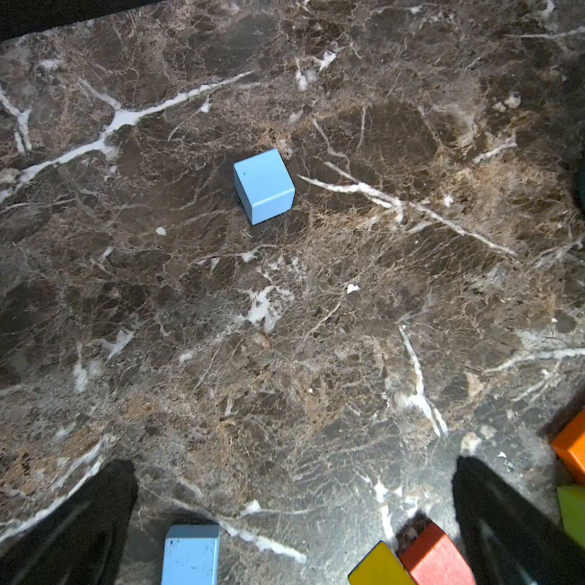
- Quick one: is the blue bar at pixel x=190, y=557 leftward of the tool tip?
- Yes
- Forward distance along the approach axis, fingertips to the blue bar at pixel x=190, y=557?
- 33mm
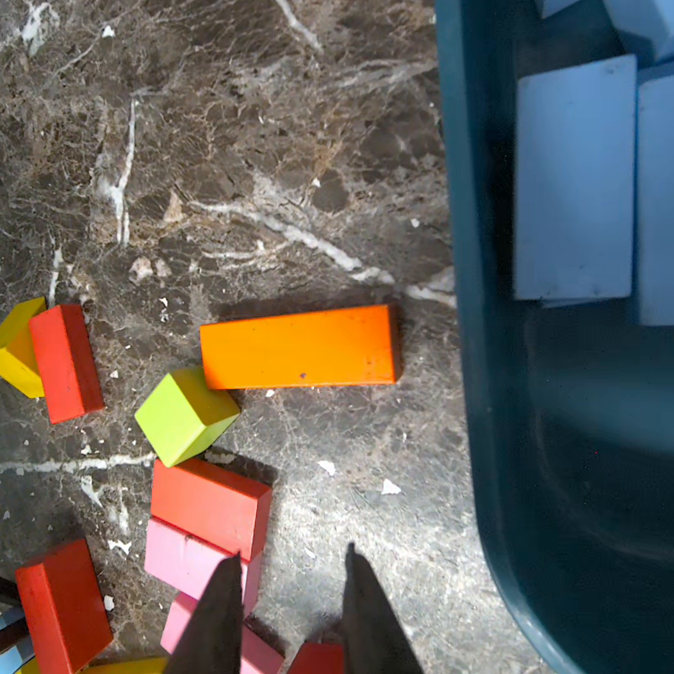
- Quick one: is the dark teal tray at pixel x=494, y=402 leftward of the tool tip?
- No
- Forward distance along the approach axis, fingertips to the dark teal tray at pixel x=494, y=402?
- 25mm
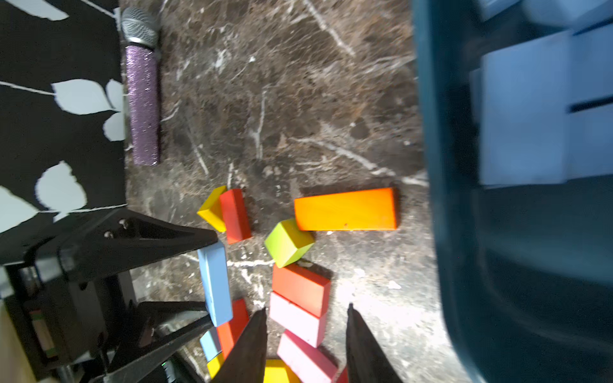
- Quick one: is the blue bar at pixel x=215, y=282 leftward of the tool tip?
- Yes
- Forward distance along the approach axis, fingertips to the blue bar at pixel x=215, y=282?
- 54mm
